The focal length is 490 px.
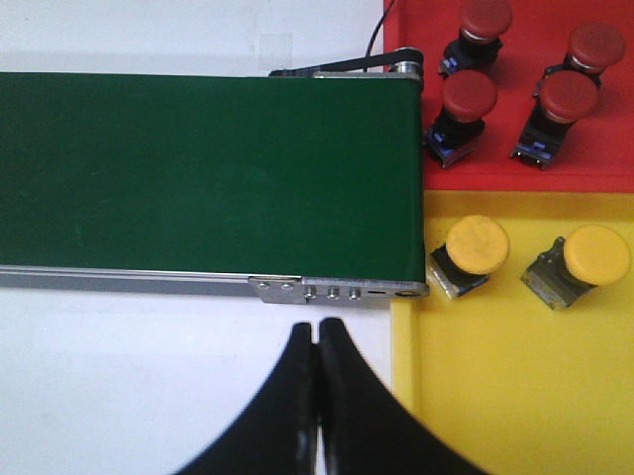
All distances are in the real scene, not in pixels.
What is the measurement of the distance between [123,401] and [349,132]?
249 millimetres

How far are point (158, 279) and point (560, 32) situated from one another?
404 mm

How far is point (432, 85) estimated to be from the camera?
42.8 cm

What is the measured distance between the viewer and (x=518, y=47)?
0.439 meters

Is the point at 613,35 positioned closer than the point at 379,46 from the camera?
Yes

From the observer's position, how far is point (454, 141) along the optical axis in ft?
1.218

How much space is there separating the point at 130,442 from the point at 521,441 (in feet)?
0.871

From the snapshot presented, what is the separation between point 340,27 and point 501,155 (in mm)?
190

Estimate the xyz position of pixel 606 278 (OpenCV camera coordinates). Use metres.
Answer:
(0.171, 0.031, 0.288)

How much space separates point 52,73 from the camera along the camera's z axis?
0.363 meters

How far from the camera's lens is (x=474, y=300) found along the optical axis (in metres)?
0.361

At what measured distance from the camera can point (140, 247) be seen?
1.032 ft

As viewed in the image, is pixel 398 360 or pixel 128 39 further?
pixel 128 39

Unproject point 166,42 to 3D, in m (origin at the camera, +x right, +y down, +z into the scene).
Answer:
(-0.137, -0.172, 0.458)

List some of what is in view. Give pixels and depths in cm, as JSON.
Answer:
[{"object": "yellow tray", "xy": [515, 395], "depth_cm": 33.8}, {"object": "red tray", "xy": [604, 157], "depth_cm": 39.6}]

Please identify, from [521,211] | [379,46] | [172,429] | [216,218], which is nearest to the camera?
[216,218]

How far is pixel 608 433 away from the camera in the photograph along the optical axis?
0.326 metres

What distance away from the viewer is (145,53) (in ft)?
1.491
